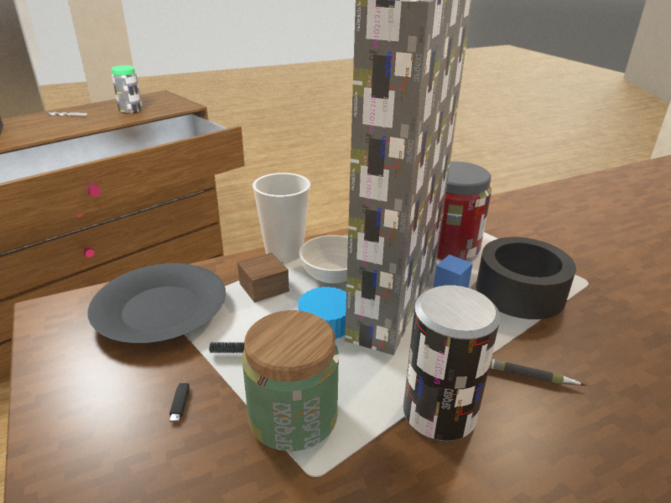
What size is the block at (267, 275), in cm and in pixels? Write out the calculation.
True size: about 6.2 cm
Endpoints: (240, 283), (288, 270)
Apparent size = sqrt((288 - 240)^2 + (283 - 270)^2) = 50 px
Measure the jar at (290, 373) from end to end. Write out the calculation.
True size: about 11.4 cm
Endpoints: (290, 310), (290, 450)
Apparent size = 450 - 310 = 140 px
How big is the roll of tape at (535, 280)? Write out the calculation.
True size: about 10.0 cm
Endpoints: (479, 266), (569, 289)
Apparent size = sqrt((569 - 479)^2 + (289 - 266)^2) = 93 px
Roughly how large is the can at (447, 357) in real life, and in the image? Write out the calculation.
True size: about 13.2 cm
Endpoints: (432, 439), (462, 287)
Apparent size = sqrt((462 - 432)^2 + (439 - 287)^2) = 155 px
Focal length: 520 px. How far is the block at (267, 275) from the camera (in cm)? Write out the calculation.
Depth = focal length * true size / apparent size = 520 * 6.2 / 50 = 64.5 cm
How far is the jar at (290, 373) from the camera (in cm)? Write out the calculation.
Depth = focal length * true size / apparent size = 520 * 11.4 / 140 = 42.3 cm
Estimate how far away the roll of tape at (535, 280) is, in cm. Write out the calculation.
Depth = focal length * true size / apparent size = 520 * 10.0 / 93 = 55.9 cm
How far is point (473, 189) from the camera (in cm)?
63.8
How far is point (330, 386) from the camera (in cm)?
41.5
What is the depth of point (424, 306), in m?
0.41
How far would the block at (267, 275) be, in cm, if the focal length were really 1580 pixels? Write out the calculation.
Depth = focal length * true size / apparent size = 1580 * 6.2 / 50 = 195.9 cm
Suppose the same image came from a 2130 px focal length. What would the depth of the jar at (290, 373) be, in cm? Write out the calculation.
Depth = focal length * true size / apparent size = 2130 * 11.4 / 140 = 173.4 cm
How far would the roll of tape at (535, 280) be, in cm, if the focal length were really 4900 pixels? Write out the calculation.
Depth = focal length * true size / apparent size = 4900 * 10.0 / 93 = 526.9 cm
